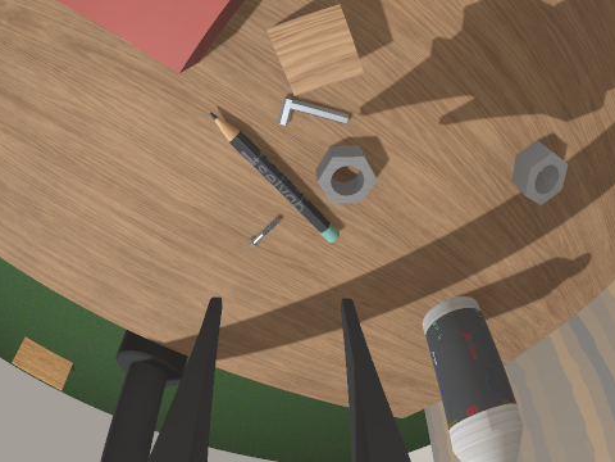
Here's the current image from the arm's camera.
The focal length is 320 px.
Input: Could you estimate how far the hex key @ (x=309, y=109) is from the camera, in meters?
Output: The estimated depth of the hex key @ (x=309, y=109) from the camera is 0.178 m.
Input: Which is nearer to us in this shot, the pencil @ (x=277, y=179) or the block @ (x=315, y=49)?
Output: Between the pencil @ (x=277, y=179) and the block @ (x=315, y=49), the one that comes first in depth is the block.
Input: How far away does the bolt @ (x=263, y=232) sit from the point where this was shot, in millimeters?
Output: From the viewpoint of this photo, the bolt @ (x=263, y=232) is 233 mm away.
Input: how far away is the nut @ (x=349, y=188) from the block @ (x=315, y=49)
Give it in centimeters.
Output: distance from the block @ (x=315, y=49) to the nut @ (x=349, y=188) is roughly 9.6 cm
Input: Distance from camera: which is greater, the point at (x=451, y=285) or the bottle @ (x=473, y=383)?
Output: Of the point at (x=451, y=285) and the bottle @ (x=473, y=383), the more remote from the camera is the point at (x=451, y=285).
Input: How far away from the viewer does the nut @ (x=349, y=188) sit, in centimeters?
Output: Along the camera's viewing axis, the nut @ (x=349, y=188) is 20.7 cm out.
